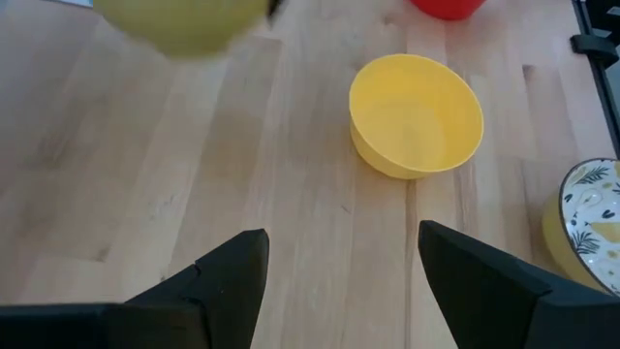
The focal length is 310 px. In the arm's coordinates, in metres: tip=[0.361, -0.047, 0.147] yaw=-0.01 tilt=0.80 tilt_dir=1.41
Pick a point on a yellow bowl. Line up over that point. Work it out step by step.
Yellow bowl: at (414, 106)
Spot straight below the gripper: (297, 284)
Error right in the picture ≈ 0.111 m
Error up in the picture ≈ 0.169 m
Picture right, in the arm's axes = (cos(yaw), sin(yaw)) = (cos(-0.01), sin(-0.01)) = (1.000, -0.010)
Picture up, in the arm's axes = (-sin(yaw), cos(yaw)) = (0.010, 1.000)
Move = error right * picture right + error up * picture up = 0.111 * (1.000, -0.010) + 0.169 * (0.010, 1.000) = (0.113, 0.168) m
Target = tip + move = (0.361, -0.047) + (0.113, 0.168) = (0.474, 0.121) m
Length of the move = sqrt(0.113^2 + 0.168^2) = 0.202 m
Lined up before the move (within 0.02 m)? 0.202 >= 0.02, so no
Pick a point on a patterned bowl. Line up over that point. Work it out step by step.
Patterned bowl: at (582, 208)
Spot straight below the gripper: (297, 284)
Error right in the picture ≈ 0.257 m
Error up in the picture ≈ 0.066 m
Picture right, in the arm's axes = (cos(yaw), sin(yaw)) = (cos(-0.01), sin(-0.01)) = (1.000, -0.010)
Picture up, in the arm's axes = (-sin(yaw), cos(yaw)) = (0.010, 1.000)
Move = error right * picture right + error up * picture up = 0.257 * (1.000, -0.010) + 0.066 * (0.010, 1.000) = (0.258, 0.063) m
Target = tip + move = (0.361, -0.047) + (0.258, 0.063) = (0.619, 0.016) m
Length of the move = sqrt(0.258^2 + 0.063^2) = 0.266 m
Lined up before the move (within 0.02 m)? 0.266 >= 0.02, so no
